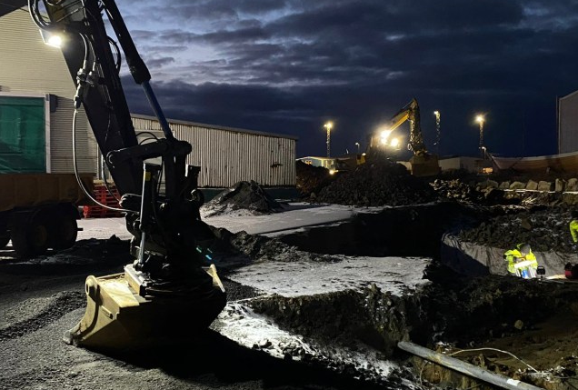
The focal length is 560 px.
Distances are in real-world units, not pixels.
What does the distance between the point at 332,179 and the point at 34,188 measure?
20435 millimetres

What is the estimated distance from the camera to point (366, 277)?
8738 mm

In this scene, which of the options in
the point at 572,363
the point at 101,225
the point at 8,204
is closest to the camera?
the point at 572,363

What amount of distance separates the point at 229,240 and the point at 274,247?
122cm

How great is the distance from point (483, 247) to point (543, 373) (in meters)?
11.2

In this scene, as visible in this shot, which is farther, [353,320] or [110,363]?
[353,320]

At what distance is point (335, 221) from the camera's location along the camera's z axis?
16.5 m

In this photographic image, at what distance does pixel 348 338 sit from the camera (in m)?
6.67

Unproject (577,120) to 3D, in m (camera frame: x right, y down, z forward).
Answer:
(18.28, -4.72, 34.67)

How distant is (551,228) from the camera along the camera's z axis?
52.7 ft

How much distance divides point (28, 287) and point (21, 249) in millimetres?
3146

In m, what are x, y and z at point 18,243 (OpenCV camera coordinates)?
(-5.35, 0.94, 11.24)

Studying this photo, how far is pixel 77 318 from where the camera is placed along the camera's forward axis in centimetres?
654

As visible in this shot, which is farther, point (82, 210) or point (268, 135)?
point (268, 135)

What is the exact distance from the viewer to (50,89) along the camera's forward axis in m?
23.9

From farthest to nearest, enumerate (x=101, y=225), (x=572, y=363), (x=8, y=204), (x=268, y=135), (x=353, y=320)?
1. (x=268, y=135)
2. (x=101, y=225)
3. (x=8, y=204)
4. (x=353, y=320)
5. (x=572, y=363)

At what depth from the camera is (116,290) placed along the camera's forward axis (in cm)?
513

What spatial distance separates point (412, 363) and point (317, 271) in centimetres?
335

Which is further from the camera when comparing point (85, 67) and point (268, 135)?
point (268, 135)

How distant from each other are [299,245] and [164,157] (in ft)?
29.8

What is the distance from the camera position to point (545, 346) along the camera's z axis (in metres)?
6.77

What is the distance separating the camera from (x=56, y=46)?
18.4 ft

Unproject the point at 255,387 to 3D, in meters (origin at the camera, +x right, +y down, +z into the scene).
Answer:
(-0.27, 1.60, 4.71)
